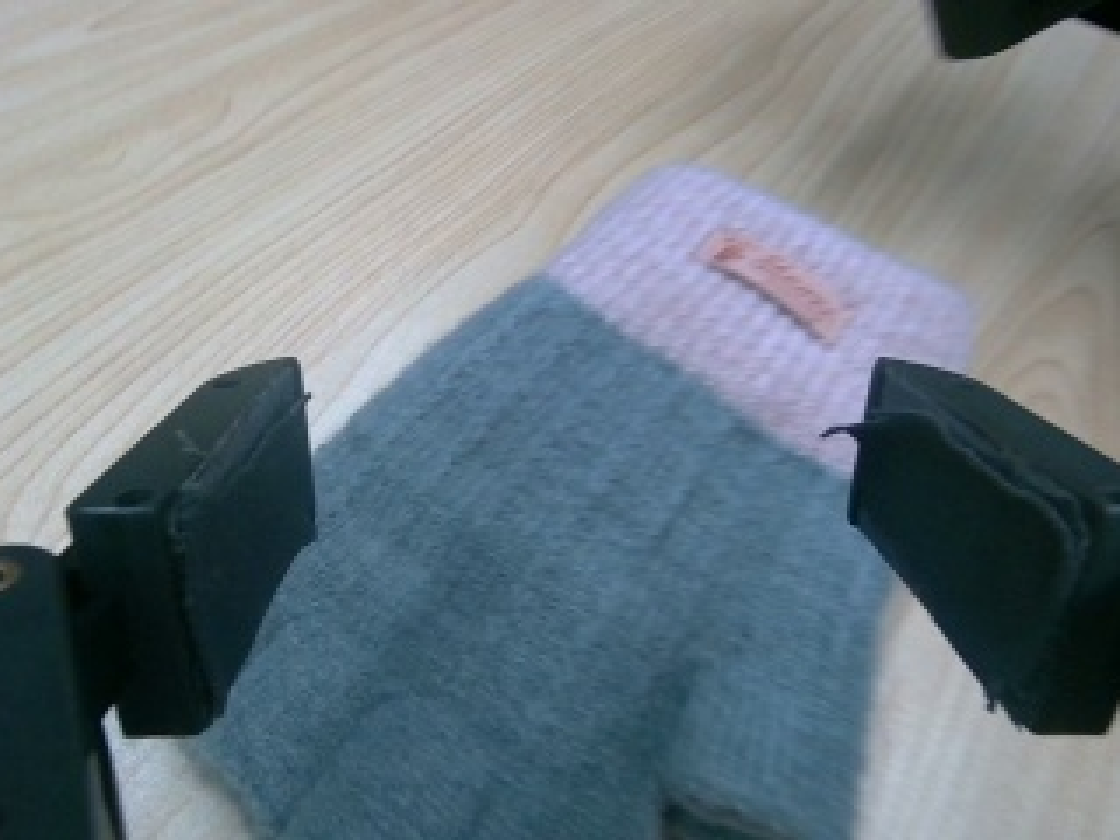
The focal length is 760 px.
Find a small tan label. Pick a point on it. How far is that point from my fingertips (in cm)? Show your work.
Where the fingertips would meet: at (601, 463), depth ≈ 11.2 cm
Small tan label: at (736, 253), depth ≈ 15.4 cm
Ahead = object depth - fingertip depth = 15.4 - 11.2 = 4.2 cm
Right of the fingertips ≈ 3.2 cm
Down from the fingertips ≈ -4.0 cm
Distance = √(ahead² + right² + down²) = √(4.2² + 3.2² + (-4.0)²) = 6.6 cm
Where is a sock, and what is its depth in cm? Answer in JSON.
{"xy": [561, 659], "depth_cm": 13.2}
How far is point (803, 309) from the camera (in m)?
0.148
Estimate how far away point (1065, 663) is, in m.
0.071
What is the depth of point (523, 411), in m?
0.158
